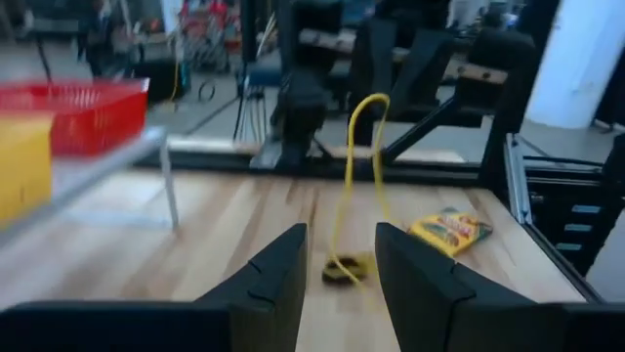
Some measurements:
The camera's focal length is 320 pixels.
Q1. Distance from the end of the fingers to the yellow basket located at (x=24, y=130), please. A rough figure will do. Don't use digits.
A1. Two hundred thirty-seven millimetres

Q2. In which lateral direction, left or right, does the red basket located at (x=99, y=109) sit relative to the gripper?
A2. Left

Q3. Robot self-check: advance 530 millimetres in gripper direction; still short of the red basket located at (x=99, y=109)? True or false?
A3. False

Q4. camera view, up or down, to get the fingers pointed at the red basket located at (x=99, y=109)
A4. Up

